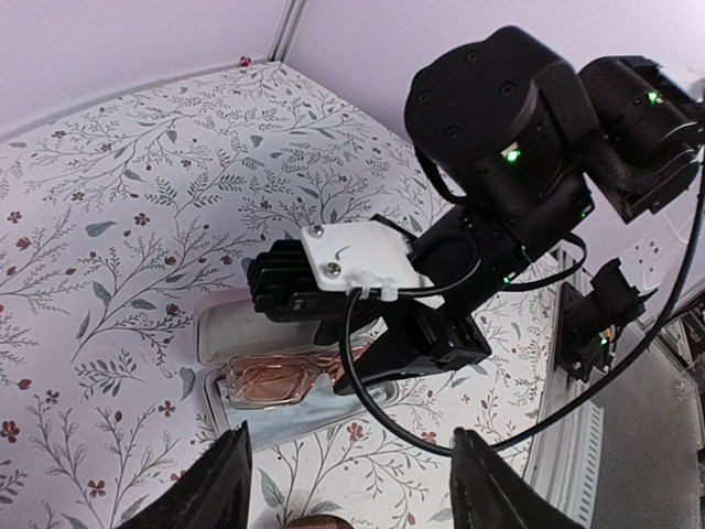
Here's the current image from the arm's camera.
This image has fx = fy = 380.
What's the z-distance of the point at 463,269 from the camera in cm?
Around 19.3 centimeters
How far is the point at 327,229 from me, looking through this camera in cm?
Around 18.2 centimeters
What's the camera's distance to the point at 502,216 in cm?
Around 18.1 centimeters
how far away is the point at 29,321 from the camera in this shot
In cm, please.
Around 22.8 centimeters
